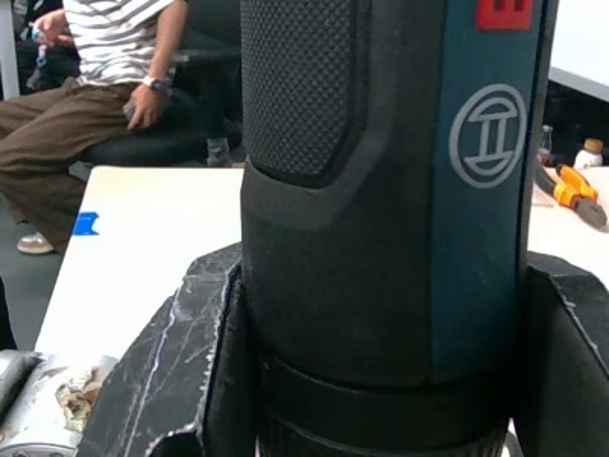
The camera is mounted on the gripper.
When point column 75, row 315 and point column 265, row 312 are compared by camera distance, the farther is point column 75, row 315.
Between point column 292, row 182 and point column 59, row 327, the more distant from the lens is point column 59, row 327.
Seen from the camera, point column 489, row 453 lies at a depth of 8.3 cm.
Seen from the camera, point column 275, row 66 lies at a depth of 6.3 cm.
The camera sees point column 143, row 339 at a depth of 6.9 cm.
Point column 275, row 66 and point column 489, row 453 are 5.9 cm apart.
